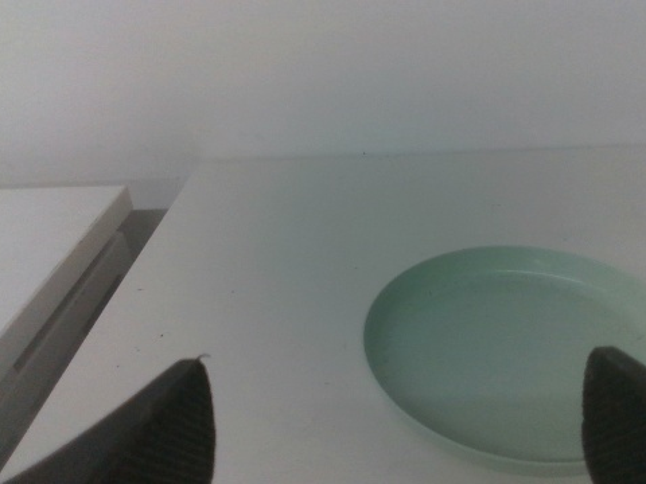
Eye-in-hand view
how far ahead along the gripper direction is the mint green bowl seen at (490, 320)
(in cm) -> 25cm ahead.
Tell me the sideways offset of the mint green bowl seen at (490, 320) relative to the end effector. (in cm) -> About 7cm to the right, I think.
